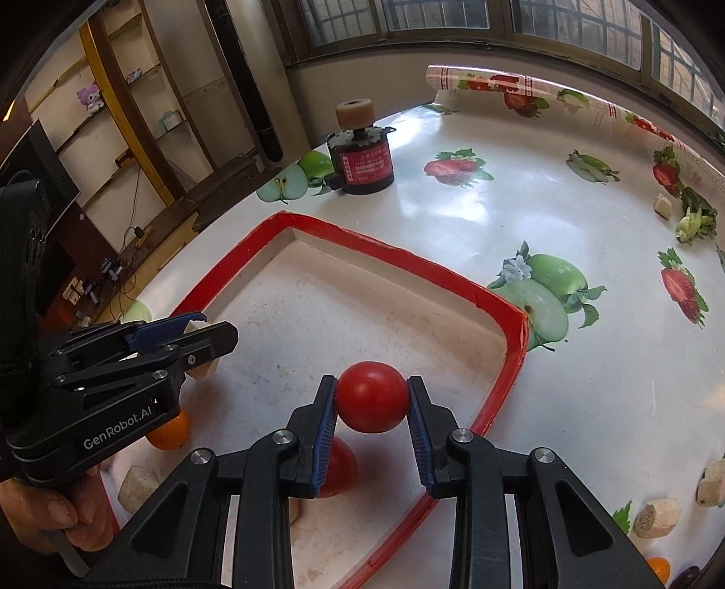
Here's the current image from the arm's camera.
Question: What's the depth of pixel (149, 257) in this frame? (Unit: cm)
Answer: 119.7 cm

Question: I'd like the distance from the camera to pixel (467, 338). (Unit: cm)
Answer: 15.2 cm

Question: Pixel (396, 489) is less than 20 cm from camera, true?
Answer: Yes

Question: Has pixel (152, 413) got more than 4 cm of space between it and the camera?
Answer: Yes

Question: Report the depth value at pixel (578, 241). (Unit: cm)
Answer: 17.6 cm

